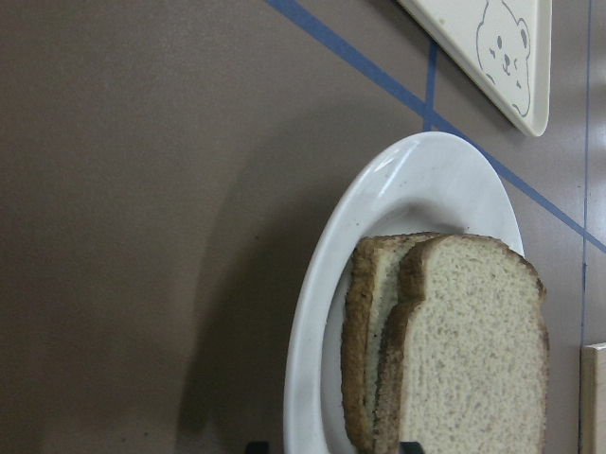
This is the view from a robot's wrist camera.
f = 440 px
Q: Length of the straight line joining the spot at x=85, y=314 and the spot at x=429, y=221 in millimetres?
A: approx. 177 mm
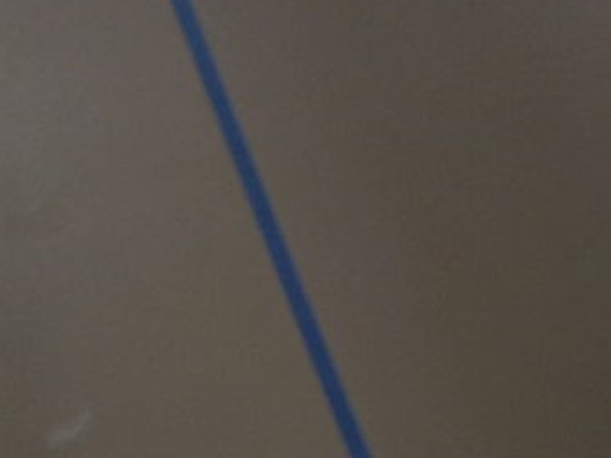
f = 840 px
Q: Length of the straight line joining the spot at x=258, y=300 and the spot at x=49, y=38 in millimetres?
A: approx. 180 mm
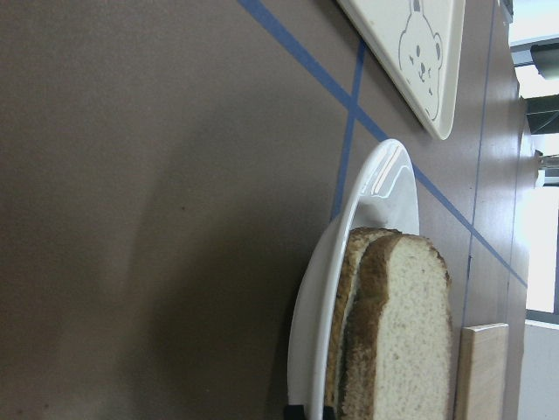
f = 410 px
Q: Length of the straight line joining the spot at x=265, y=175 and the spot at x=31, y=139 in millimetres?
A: approx. 108 mm
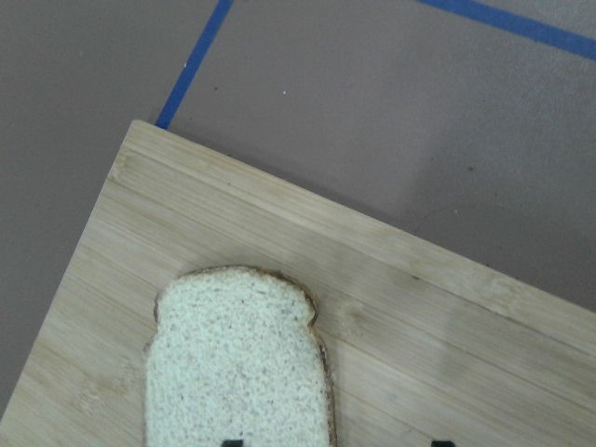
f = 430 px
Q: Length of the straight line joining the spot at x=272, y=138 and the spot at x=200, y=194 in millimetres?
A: approx. 54 mm
